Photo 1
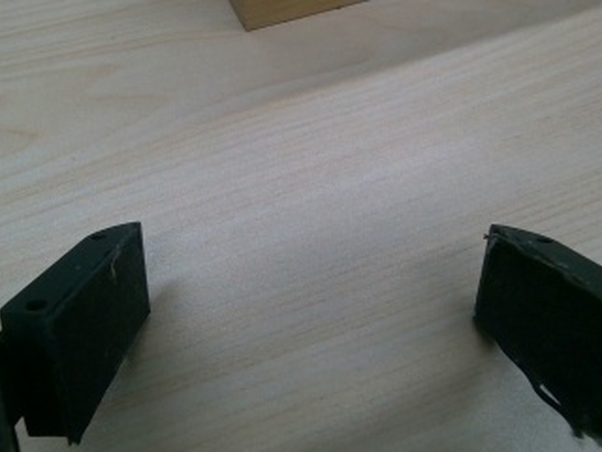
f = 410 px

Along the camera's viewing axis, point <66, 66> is 13.7 centimetres out.
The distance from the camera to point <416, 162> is 12.3 centimetres.
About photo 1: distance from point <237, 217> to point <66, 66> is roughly 8.7 centimetres
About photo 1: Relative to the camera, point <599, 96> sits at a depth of 13.9 centimetres.
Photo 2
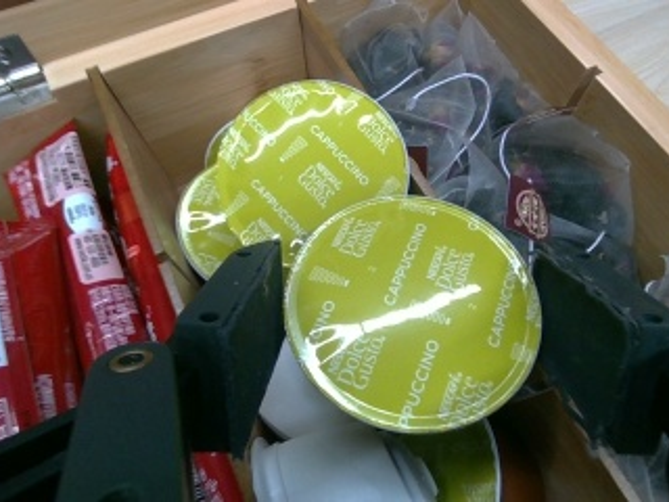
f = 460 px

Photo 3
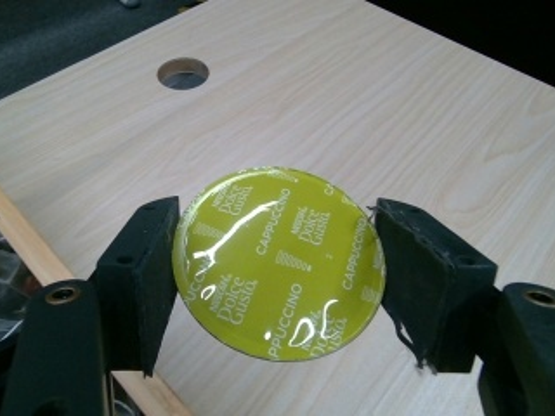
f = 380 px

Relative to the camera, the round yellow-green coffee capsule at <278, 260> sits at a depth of 8.1 centimetres.
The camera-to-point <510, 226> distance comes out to 29.2 centimetres.
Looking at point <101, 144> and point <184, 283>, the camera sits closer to point <184, 283>.
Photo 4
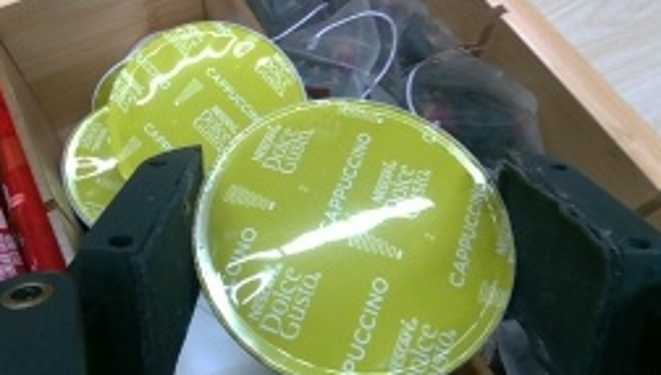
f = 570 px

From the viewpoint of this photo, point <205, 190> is 8.5 centimetres away.
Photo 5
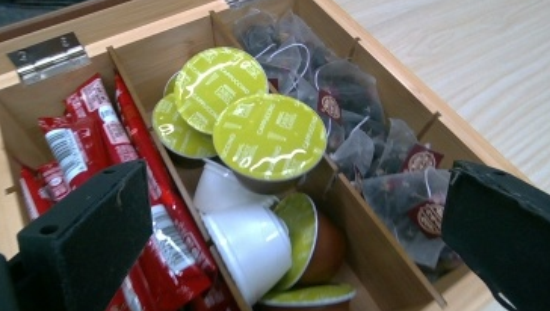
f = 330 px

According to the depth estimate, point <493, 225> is 7.6 centimetres from the camera.
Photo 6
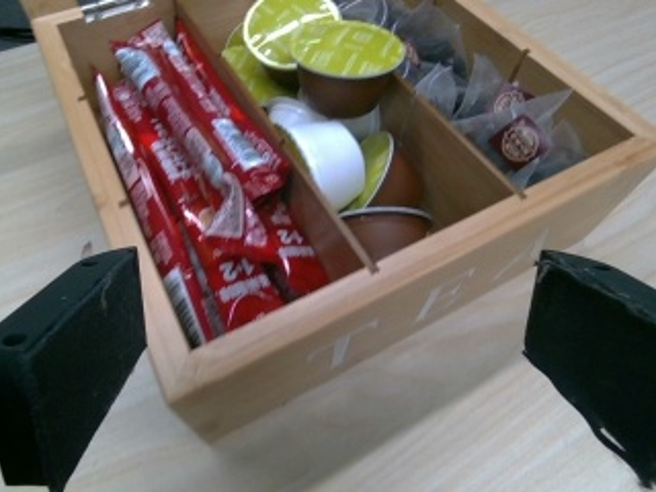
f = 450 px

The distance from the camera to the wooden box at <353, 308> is 15.0 centimetres.
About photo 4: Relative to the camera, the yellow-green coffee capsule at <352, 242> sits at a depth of 8.1 centimetres.
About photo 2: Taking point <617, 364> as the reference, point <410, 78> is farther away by 9.3 centimetres.
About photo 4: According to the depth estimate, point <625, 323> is 7.2 centimetres from the camera.
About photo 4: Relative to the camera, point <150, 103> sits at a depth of 15.0 centimetres.
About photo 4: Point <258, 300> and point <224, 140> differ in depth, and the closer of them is point <258, 300>.
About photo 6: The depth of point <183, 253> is 17.2 centimetres.
